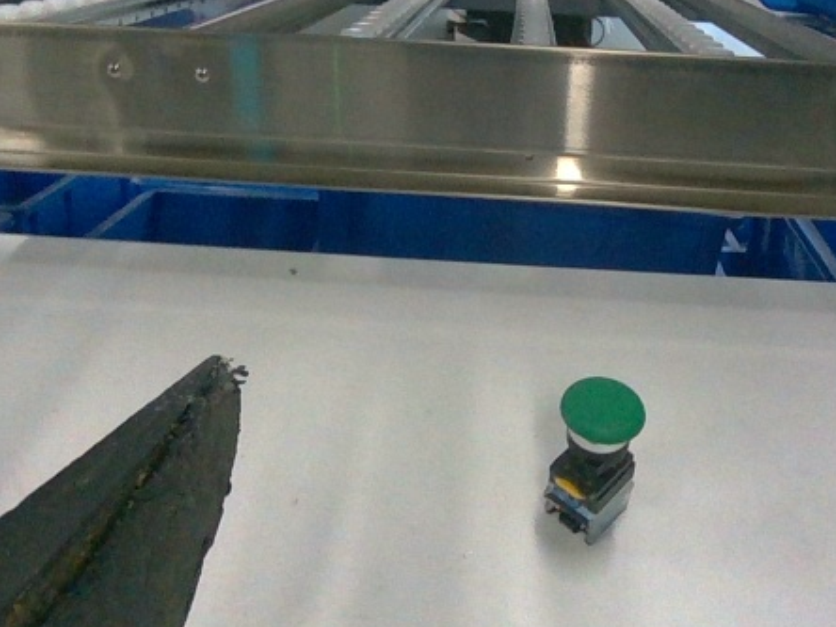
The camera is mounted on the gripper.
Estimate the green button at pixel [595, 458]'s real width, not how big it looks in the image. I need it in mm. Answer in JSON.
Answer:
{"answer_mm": 36}
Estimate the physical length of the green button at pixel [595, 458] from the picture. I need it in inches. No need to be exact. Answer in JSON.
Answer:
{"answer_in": 3}
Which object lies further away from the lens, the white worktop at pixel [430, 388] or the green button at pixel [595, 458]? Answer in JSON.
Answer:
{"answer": "white worktop"}
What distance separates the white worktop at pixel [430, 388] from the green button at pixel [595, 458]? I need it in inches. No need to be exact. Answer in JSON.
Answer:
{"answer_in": 6}
